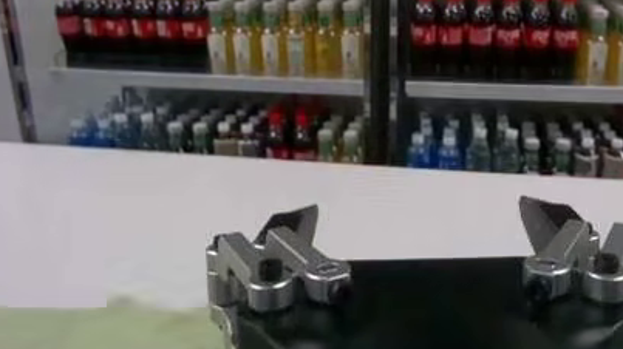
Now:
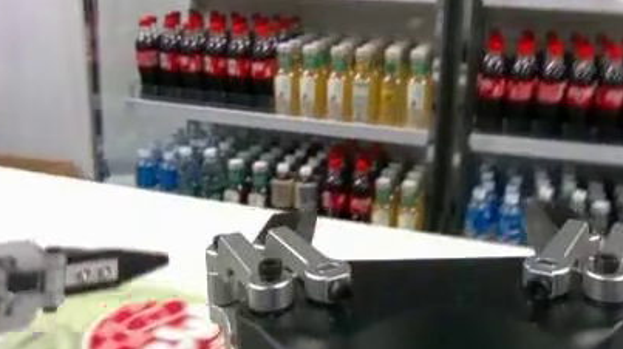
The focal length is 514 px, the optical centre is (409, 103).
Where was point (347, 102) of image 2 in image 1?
[282, 58]
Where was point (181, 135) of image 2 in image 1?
[116, 102]
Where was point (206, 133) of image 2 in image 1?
[142, 99]
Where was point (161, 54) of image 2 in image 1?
[85, 20]
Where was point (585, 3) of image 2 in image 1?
out of view
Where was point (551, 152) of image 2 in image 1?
[483, 93]
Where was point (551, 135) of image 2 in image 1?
[483, 77]
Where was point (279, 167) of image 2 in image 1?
[219, 127]
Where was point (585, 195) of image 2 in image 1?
[517, 132]
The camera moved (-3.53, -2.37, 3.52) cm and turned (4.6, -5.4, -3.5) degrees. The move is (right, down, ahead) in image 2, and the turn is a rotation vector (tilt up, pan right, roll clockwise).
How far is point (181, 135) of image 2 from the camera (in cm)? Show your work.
Match in image 1: (116, 102)
Lens distortion: small
Without the rotation = (116, 102) rotated by (-4.6, 5.4, 3.5) degrees = (176, 127)
Parallax in y = 127 - 135 = -8 px, too small to triangulate
Depth by eye: about 163.7 cm
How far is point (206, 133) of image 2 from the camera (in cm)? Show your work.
Match in image 1: (142, 99)
Lens distortion: small
Without the rotation = (142, 99) rotated by (-4.6, 5.4, 3.5) degrees = (200, 125)
Parallax in y = 125 - 133 = -8 px, too small to triangulate
Depth by eye: about 167.8 cm
